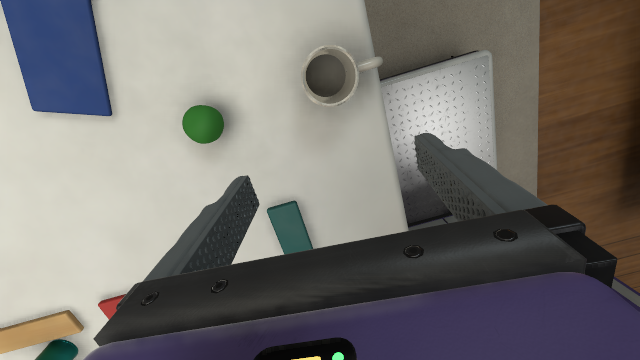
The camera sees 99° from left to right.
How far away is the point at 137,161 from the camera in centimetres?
40.8

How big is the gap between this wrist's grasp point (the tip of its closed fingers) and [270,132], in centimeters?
24.0

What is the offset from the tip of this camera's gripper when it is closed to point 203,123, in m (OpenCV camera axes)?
(-0.154, -0.065, 0.160)

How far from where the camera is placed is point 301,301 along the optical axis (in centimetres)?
6.1

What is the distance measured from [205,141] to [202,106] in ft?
0.15

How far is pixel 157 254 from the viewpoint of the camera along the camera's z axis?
46.8 cm

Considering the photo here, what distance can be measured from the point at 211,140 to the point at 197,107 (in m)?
0.04

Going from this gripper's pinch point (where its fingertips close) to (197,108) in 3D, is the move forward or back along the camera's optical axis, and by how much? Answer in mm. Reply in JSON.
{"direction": "forward", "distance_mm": 166}

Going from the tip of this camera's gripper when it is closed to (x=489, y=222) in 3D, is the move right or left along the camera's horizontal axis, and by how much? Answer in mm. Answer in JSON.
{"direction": "right", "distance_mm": 34}

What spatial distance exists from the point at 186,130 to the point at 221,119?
0.150 ft

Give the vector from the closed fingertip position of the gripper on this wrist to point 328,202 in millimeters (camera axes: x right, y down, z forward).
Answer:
(6, 42, 264)

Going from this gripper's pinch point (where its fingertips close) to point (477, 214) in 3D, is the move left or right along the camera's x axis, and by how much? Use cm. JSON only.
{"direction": "right", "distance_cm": 4.9}

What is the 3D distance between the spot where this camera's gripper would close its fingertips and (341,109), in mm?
233

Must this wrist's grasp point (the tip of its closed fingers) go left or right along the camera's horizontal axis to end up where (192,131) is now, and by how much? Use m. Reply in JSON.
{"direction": "left", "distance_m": 0.169}

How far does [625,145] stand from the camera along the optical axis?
129.7 centimetres

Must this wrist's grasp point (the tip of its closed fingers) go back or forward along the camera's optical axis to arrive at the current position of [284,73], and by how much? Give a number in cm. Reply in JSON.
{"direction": "forward", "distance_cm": 18.9}

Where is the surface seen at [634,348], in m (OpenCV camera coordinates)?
(0.043, 0.023, 0.038)

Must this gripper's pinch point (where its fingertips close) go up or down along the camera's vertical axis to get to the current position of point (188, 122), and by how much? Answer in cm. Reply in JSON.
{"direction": "up", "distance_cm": 6.8}

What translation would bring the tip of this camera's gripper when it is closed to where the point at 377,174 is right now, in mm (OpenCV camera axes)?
(83, -3, 251)

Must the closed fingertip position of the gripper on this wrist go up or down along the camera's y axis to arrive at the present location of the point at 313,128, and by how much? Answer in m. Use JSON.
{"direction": "up", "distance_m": 0.070}
